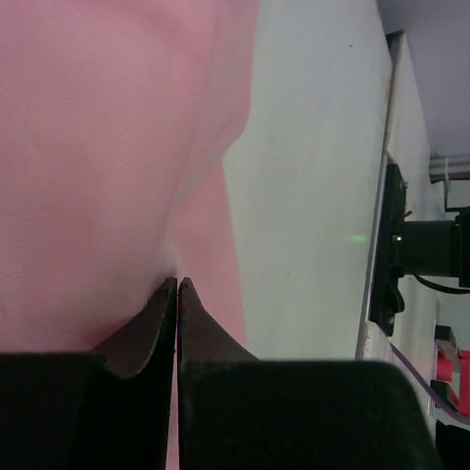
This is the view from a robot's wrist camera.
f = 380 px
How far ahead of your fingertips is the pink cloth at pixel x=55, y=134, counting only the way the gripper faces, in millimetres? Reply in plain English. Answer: Something like 11 millimetres.
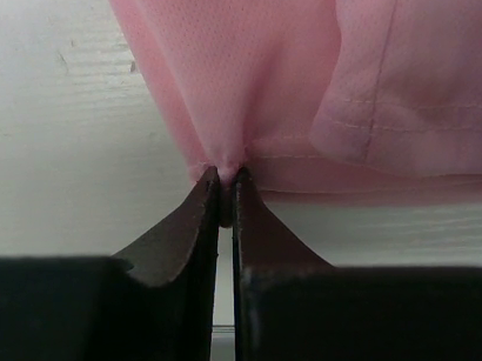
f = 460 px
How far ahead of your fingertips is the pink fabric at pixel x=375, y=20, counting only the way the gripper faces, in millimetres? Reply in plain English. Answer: Something like 18 millimetres.
